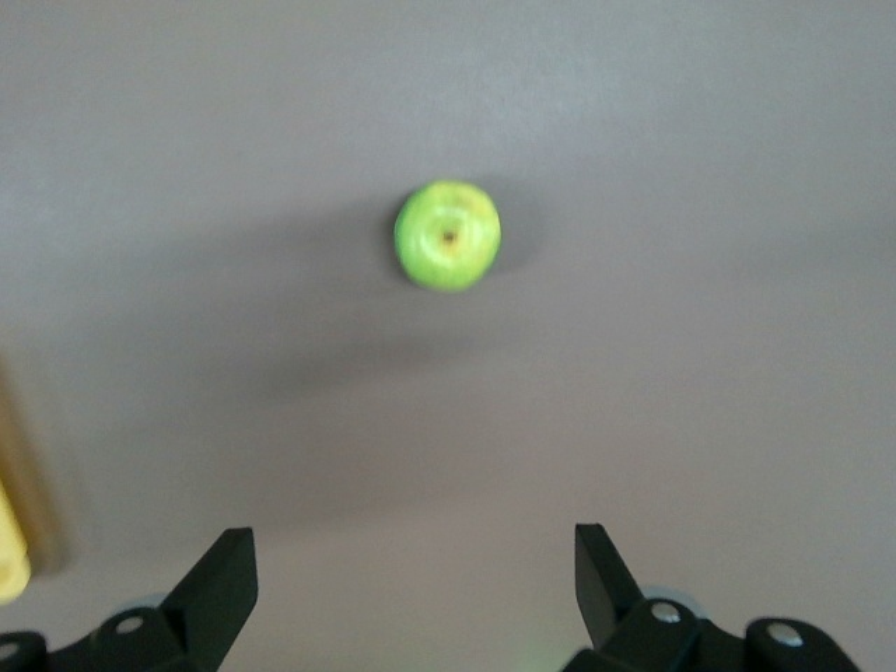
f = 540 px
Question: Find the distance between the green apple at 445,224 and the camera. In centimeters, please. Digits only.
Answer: 38.9

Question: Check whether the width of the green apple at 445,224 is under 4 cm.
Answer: no

